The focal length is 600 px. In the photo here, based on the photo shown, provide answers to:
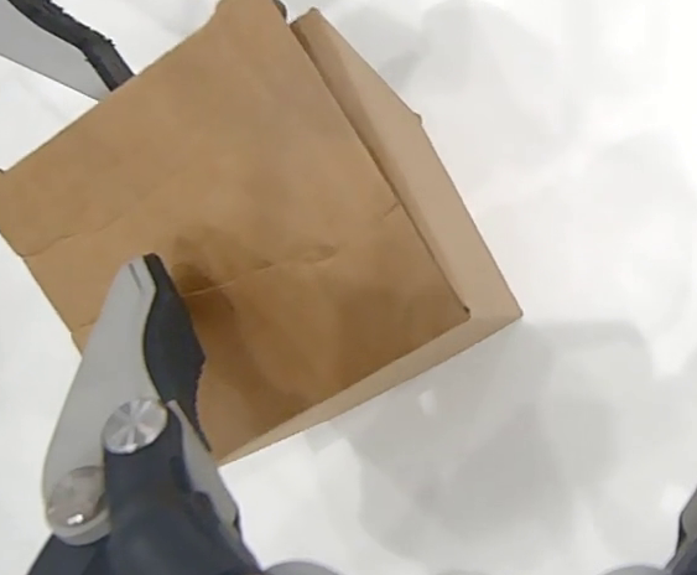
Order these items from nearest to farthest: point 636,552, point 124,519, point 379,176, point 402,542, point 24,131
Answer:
point 124,519
point 379,176
point 636,552
point 402,542
point 24,131

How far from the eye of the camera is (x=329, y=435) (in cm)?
22.4

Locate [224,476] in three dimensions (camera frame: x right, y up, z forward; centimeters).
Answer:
(-4.5, -6.8, 24.0)

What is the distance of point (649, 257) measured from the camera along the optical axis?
181 millimetres

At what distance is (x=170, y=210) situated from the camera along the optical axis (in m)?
0.130

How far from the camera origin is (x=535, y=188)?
0.197m

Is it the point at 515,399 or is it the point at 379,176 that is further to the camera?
the point at 515,399

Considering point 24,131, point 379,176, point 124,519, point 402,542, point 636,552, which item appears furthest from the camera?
point 24,131

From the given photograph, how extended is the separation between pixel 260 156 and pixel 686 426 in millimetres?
150

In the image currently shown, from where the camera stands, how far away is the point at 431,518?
20.8cm

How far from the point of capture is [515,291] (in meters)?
0.199

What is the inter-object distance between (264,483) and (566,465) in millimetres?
108

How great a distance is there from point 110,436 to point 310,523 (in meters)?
0.155

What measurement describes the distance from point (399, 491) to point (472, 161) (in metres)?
0.116

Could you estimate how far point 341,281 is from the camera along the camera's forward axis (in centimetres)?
12.3

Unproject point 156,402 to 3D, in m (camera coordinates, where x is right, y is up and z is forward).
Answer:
(-0.025, -0.015, 0.087)

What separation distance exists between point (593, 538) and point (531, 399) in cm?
4.7

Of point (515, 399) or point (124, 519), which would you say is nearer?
point (124, 519)

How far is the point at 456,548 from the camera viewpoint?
0.204 m

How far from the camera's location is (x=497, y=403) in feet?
0.657

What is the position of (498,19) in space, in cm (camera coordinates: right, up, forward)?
(5.0, 9.7, 20.3)

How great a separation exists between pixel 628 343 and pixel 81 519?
0.156 meters
